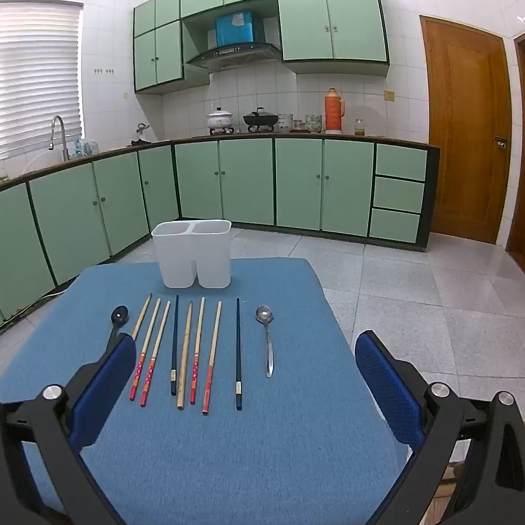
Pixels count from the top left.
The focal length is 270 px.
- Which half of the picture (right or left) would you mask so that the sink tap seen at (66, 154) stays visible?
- Right.
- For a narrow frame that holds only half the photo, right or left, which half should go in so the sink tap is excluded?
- Right.
